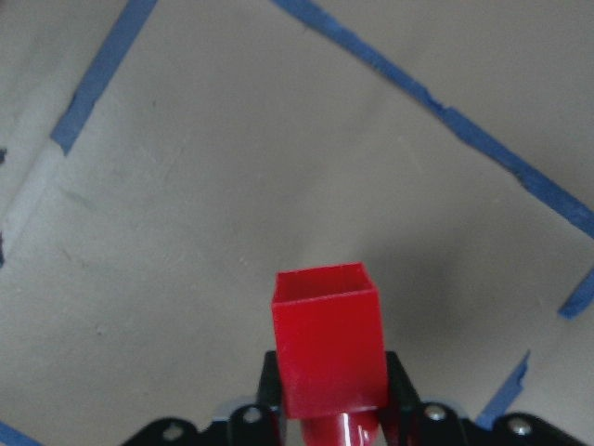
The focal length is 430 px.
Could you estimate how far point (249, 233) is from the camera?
19.7 cm

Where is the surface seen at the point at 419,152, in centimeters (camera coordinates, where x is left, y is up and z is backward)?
(-5.4, 3.1, -19.3)

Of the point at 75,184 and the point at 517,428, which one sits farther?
the point at 75,184

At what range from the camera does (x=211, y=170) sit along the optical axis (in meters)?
0.19

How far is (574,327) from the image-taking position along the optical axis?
0.21 meters

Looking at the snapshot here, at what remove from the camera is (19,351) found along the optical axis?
0.20 metres

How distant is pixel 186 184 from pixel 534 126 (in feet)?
0.52

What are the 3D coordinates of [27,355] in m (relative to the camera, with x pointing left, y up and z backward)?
(0.129, -0.063, -0.203)

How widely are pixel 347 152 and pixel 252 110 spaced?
0.149ft

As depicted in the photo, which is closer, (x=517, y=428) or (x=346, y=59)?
(x=517, y=428)

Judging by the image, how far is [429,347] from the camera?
208 mm

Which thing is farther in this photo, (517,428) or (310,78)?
(310,78)

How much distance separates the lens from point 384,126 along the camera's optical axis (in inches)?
7.51

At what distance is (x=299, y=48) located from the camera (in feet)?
0.60

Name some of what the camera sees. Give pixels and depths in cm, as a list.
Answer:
- tiny red block (328, 338): 13.0 cm

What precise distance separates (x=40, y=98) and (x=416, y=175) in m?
0.17

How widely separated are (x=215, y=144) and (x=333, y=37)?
0.07 m

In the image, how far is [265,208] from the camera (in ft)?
0.64
